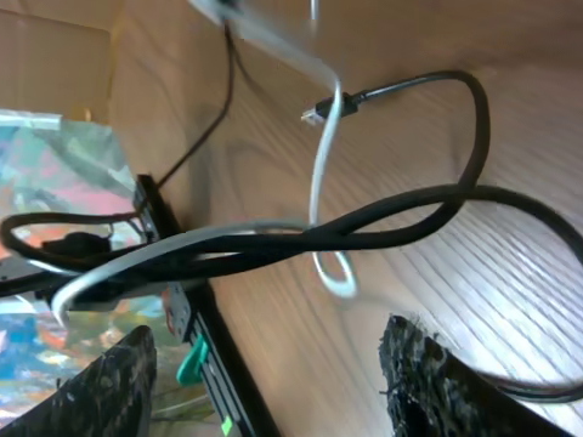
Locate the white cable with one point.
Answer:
(317, 164)

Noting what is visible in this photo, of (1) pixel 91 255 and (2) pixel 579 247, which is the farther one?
(1) pixel 91 255

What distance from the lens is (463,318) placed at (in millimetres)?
212

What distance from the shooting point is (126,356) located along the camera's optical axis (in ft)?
0.258

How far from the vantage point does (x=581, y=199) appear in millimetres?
170

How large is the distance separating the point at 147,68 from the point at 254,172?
15.61 inches

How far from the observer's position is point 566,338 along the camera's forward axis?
17.6cm

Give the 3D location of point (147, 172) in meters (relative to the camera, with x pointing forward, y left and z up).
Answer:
(0.651, 0.245, 0.077)

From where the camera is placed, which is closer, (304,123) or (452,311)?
(452,311)

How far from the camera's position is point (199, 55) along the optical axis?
0.466 meters

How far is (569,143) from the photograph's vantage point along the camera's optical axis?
17.3cm

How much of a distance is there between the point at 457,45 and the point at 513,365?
16.1 cm

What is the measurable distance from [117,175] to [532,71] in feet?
3.380

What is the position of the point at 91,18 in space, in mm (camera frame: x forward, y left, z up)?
(817, 435, 435)

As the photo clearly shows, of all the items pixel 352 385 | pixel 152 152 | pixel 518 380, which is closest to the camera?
pixel 518 380

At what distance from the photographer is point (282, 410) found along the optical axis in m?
0.347

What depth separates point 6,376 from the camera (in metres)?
1.278

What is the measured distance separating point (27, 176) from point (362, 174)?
0.964 metres
